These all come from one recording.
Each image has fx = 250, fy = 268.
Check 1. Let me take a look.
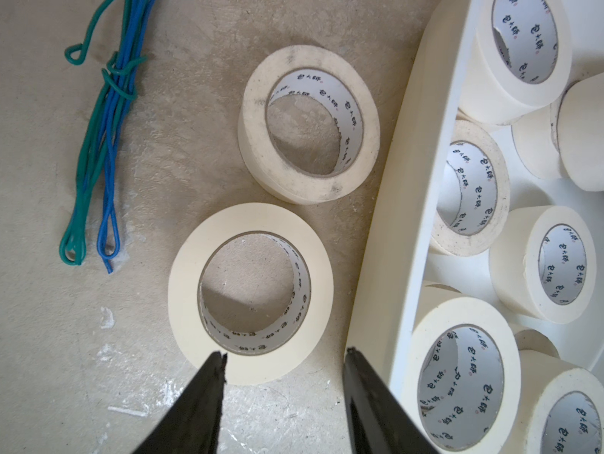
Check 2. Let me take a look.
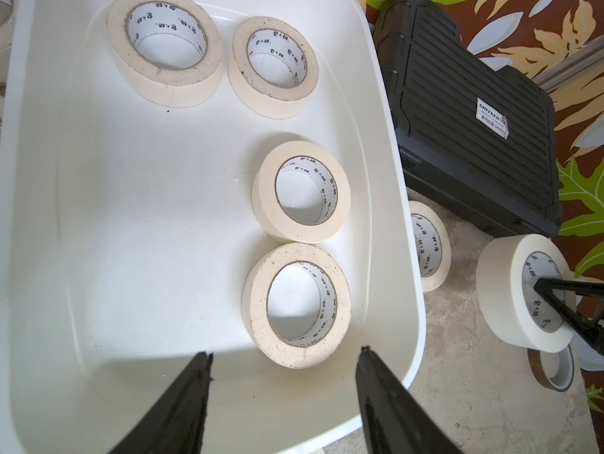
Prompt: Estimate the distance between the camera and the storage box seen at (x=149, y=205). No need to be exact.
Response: about 258 millimeters

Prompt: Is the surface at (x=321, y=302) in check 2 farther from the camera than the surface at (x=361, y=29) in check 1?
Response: yes

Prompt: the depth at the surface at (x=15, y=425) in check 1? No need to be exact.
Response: about 157 millimeters

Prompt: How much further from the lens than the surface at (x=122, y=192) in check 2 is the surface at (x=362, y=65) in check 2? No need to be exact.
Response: about 66 millimeters

